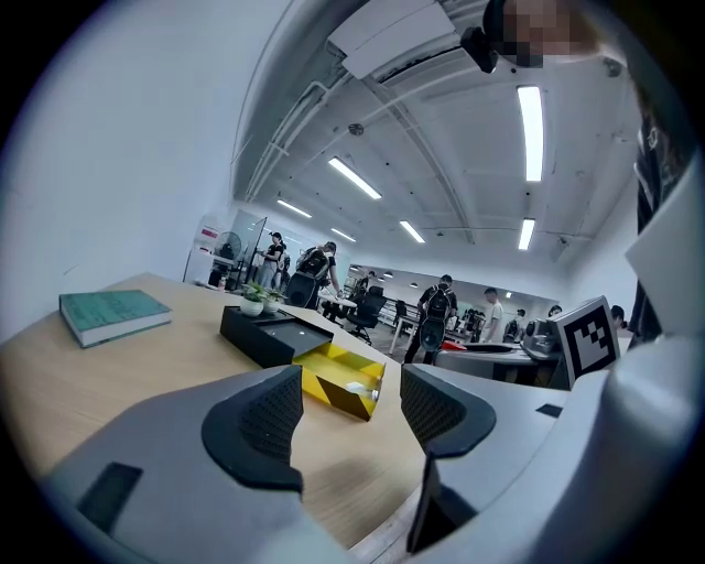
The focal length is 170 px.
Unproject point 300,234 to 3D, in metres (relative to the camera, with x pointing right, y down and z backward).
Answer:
(-1.758, -1.571, -5.286)

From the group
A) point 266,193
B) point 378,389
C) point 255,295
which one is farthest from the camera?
point 266,193

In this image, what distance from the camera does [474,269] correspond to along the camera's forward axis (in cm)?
428.4

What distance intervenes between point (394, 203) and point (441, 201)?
4.340 ft

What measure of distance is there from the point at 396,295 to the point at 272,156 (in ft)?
15.364

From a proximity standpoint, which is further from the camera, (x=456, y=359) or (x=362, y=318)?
(x=362, y=318)

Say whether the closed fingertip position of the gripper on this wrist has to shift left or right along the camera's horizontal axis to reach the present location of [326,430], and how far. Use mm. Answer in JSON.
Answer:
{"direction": "left", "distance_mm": 51}

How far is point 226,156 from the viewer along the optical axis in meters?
1.398

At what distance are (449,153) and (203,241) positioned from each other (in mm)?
3834

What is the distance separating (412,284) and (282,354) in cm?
497.2

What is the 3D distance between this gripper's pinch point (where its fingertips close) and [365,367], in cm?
39.7

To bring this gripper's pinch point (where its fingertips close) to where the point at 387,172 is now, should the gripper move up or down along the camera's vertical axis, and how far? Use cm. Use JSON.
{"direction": "up", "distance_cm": 251.0}

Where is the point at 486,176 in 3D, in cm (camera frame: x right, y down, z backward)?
(237.4, -186.2, -219.0)

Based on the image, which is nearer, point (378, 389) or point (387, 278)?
point (378, 389)

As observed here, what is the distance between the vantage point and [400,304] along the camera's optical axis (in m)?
4.267

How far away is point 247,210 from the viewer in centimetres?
462.5

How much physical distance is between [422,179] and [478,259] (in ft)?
9.804

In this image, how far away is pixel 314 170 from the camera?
3.904m

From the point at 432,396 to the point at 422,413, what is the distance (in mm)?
15

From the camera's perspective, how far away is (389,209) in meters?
4.843

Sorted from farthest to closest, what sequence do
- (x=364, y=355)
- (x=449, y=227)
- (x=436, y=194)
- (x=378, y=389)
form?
(x=449, y=227) → (x=436, y=194) → (x=364, y=355) → (x=378, y=389)

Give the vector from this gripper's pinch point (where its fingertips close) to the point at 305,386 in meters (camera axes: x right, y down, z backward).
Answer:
(-0.102, 0.156, -0.182)

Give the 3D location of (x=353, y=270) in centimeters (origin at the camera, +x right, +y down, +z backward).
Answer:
(0.4, -34.7, -535.7)

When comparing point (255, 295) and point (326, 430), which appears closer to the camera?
point (326, 430)

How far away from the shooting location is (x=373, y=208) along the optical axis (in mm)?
5056

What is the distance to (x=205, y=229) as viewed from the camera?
1589 mm

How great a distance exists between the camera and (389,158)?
2.867m
